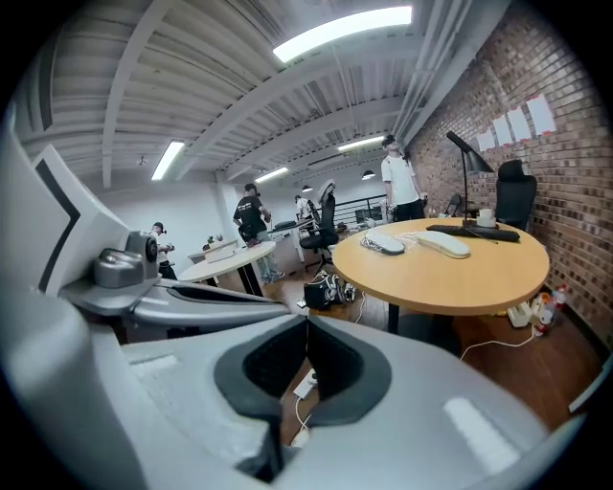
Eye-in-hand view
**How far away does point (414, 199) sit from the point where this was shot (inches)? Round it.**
65 in

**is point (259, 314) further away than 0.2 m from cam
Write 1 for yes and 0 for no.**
0

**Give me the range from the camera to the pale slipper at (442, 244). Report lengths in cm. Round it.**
40 cm

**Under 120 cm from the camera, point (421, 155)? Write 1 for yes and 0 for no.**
0

